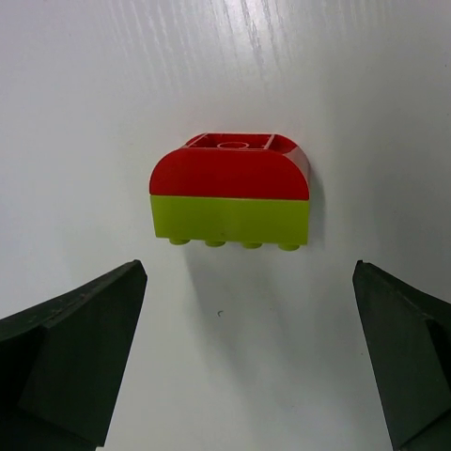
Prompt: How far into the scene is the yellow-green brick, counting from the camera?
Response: 146 millimetres.

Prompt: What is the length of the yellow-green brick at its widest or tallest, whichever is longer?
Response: Looks like 63 millimetres.

